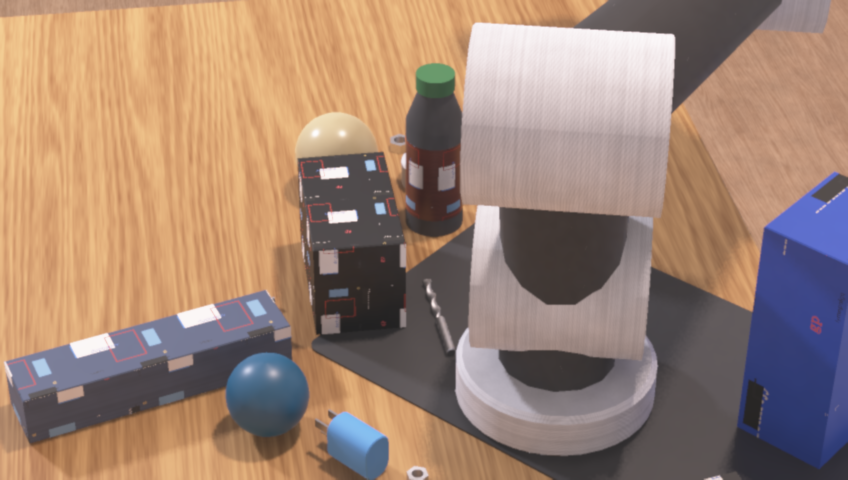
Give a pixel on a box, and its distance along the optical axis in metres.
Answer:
[352,243], 1.320 metres

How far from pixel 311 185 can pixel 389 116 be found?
243mm

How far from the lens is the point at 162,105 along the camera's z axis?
63.78 inches

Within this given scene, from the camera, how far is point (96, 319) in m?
1.375

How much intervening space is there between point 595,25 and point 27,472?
0.480 m

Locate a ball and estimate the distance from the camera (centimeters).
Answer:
(267,394), 123.4 centimeters

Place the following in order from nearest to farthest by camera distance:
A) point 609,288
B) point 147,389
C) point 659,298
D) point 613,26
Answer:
point 613,26
point 609,288
point 147,389
point 659,298

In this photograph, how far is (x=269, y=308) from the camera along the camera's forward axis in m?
1.324

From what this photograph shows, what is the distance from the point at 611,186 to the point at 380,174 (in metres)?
0.377

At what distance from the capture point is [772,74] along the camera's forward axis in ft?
11.458

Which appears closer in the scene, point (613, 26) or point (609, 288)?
point (613, 26)

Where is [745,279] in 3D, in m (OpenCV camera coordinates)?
(0.245, 0.030, 1.418)

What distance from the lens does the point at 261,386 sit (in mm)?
1235

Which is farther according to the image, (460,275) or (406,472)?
(460,275)

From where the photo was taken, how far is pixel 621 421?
49.12 inches

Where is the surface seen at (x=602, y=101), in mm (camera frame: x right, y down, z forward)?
(98, -76, 1026)

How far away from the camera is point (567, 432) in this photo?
123.6 centimetres

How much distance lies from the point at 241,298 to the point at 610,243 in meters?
0.310

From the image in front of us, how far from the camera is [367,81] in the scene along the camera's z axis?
1.655 metres
